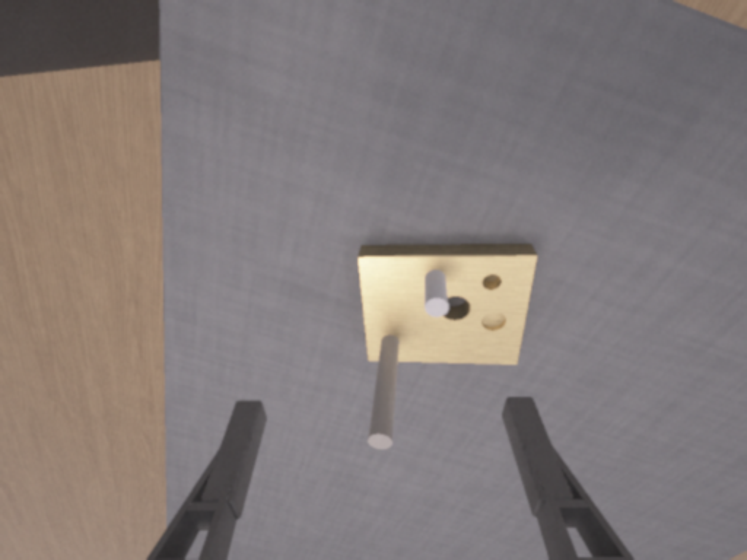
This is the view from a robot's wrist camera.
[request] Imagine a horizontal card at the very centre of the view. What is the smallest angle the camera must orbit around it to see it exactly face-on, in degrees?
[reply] 33
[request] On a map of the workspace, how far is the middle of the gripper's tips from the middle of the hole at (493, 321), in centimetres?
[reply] 6.8
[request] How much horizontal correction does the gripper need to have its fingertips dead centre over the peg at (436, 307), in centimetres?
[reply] 2.4
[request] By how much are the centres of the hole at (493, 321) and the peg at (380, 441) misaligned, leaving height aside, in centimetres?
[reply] 6.2
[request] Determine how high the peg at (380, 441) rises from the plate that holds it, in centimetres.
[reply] 6.9
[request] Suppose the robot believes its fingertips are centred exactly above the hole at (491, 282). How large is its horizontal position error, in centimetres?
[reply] 5.2
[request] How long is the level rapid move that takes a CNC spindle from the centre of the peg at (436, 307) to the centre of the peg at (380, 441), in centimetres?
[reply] 5.3
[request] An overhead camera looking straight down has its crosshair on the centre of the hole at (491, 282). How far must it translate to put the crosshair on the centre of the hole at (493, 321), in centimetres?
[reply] 2.7
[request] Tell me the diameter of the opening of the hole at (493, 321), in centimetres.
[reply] 1.4
